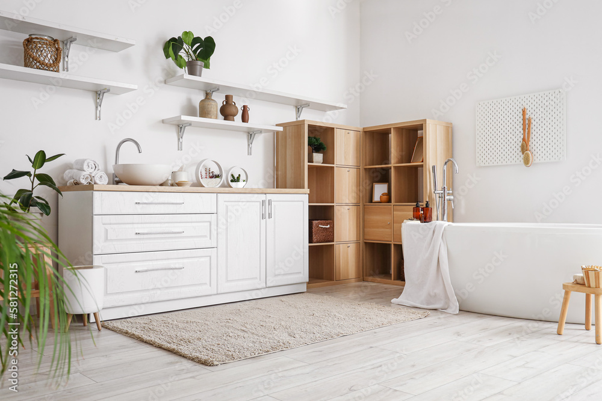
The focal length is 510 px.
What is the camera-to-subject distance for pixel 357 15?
5652 mm

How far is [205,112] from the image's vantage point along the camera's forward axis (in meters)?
4.10

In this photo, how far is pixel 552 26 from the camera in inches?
164

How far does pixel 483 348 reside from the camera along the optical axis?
2.52 m

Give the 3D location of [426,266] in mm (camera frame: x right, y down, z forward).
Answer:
(895, 472, 3613)

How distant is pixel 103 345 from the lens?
2590 millimetres

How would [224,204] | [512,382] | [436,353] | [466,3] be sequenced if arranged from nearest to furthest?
[512,382] → [436,353] → [224,204] → [466,3]

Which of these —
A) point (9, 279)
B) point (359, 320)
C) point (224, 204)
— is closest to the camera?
point (9, 279)

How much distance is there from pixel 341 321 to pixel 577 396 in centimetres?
147

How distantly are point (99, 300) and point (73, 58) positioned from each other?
68.9 inches

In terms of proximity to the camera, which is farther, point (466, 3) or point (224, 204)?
point (466, 3)

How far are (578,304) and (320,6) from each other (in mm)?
3749

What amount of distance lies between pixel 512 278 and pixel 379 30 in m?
3.26

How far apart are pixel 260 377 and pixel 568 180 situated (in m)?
3.15

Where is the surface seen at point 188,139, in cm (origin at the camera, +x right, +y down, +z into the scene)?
(-93, -50, 415)

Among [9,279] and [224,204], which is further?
[224,204]

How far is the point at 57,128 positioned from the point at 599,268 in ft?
11.3

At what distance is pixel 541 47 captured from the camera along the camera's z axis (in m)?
4.22

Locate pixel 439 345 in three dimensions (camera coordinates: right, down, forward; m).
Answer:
(0.71, 0.74, 2.58)

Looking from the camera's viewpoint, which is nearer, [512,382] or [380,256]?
[512,382]

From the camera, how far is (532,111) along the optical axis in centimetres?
426

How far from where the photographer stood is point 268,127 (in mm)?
4371

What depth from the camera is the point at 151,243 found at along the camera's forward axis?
330cm
